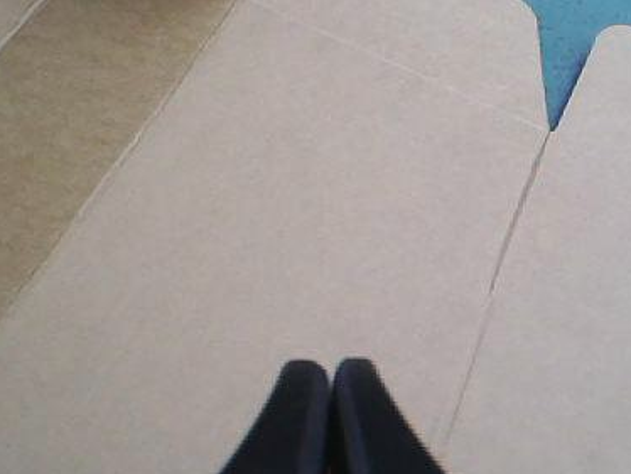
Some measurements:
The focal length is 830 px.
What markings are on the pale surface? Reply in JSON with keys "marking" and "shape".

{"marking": "crease or seam lines", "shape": "straight"}

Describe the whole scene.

A pale, flat sheet that looks like cardboard fills most of the view, with a long seam or crease running down its right side. A darker brown strip lies at the upper left, and a blue surface shows through a notch at the upper right. Two dark gripper fingertips reach in from the bottom edge, close together.

Would you say the surface at 179,233 or the surface at 132,7 is farther from the camera?

The surface at 132,7

What's the depth of the surface at 64,5 in this frame? Measure in cm.

44.7 cm

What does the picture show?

Two dark gripper fingers are in front of a pale, cardboard-like surface with creases, with a bit of blue showing at the upper right.

